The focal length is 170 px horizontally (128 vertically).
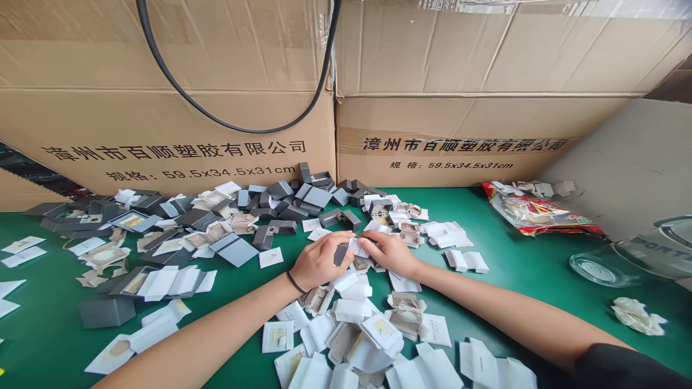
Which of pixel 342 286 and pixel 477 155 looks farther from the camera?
pixel 477 155

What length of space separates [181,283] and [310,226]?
0.754 feet

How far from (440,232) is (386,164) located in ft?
0.806

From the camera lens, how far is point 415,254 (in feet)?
1.160

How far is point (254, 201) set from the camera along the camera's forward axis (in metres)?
0.401

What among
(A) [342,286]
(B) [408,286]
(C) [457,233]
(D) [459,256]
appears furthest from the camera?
(C) [457,233]

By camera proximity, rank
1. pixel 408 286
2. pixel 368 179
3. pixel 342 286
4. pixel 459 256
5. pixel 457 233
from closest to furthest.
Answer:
pixel 342 286
pixel 408 286
pixel 459 256
pixel 457 233
pixel 368 179

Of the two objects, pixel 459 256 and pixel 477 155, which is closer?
pixel 459 256

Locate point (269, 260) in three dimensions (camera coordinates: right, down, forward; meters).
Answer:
(-0.143, 0.161, 0.323)

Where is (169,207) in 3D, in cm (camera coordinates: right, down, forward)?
(-39.4, 3.6, 38.7)

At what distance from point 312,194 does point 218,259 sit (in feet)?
0.797

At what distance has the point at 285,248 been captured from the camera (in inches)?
14.07

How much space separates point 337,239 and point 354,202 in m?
0.205

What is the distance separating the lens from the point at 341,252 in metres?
0.263

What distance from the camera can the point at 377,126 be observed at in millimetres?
353

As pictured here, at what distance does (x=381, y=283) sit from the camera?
0.294 meters

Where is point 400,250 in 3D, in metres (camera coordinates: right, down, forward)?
(0.090, 0.120, 0.283)

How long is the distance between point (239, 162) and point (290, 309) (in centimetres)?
37.5

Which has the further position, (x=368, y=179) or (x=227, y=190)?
(x=368, y=179)

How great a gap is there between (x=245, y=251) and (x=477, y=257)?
1.427 feet

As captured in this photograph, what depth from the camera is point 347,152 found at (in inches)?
16.28

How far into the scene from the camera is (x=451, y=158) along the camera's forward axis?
0.431 m

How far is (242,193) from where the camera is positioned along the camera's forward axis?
40.4cm
